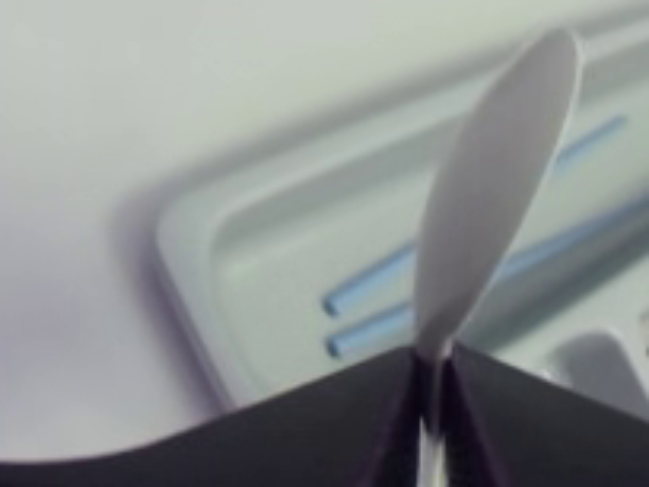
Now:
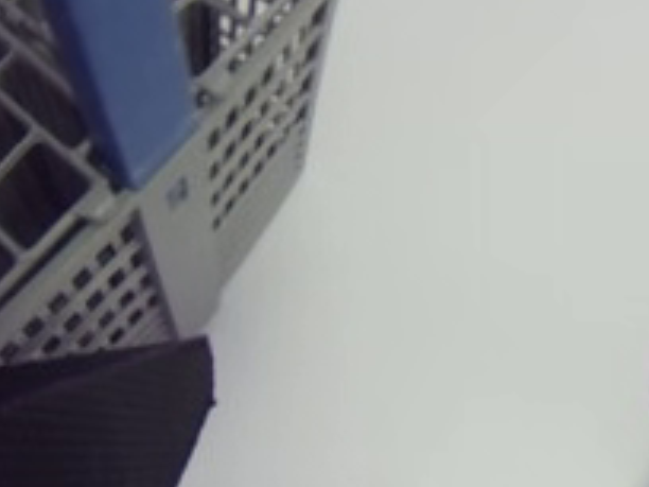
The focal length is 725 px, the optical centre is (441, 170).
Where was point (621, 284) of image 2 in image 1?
out of view
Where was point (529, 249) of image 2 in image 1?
out of view
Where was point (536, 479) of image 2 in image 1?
out of view
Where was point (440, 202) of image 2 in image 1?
out of view
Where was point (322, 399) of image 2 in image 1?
out of view
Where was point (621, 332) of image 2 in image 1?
out of view
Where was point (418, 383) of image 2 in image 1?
out of view
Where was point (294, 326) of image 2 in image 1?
out of view
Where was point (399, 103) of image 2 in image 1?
out of view
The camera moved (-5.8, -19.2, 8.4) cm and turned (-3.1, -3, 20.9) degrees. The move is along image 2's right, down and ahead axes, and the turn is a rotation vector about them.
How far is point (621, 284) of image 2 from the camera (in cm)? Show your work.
Same point in image 1: out of view, so can't triangulate
Estimated depth: about 27.2 cm
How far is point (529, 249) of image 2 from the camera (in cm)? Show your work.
Same point in image 1: out of view, so can't triangulate
Estimated depth: about 27.0 cm
